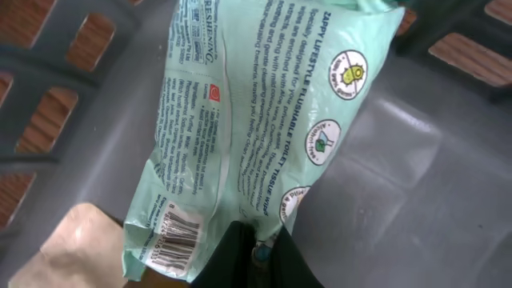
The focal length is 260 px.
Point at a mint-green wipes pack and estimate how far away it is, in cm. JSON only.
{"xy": [264, 112], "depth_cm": 7.6}
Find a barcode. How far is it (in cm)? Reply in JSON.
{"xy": [183, 232], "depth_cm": 9.4}
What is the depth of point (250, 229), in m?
0.082
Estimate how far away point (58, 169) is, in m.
0.109
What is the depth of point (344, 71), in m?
0.068
